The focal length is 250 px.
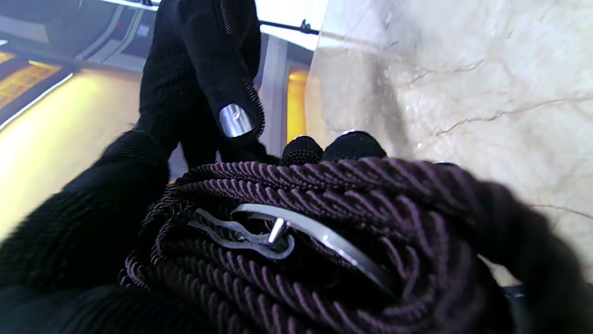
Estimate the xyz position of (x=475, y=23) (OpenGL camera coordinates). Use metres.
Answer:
(0.142, 0.117, -0.192)

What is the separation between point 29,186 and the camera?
1.383 ft

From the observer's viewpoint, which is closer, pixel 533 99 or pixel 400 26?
pixel 533 99

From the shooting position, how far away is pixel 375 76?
0.350 metres

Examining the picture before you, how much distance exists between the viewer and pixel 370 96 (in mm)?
360

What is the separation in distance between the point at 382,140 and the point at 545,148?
0.585 feet

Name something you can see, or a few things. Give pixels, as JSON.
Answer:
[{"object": "rolled purple belt", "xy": [324, 231]}]

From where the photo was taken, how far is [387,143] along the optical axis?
300mm

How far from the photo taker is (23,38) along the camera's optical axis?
0.668m

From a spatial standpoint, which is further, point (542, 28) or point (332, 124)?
point (332, 124)

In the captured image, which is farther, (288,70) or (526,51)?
(288,70)

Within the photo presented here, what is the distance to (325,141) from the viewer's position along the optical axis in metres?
0.560

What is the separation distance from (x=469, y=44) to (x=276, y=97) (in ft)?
2.177

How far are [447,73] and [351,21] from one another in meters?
0.327

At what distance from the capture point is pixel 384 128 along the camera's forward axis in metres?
0.311

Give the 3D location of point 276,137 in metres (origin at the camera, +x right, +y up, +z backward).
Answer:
(-0.036, 0.106, -0.704)

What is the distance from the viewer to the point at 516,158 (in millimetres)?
151

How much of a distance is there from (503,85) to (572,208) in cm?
8.6
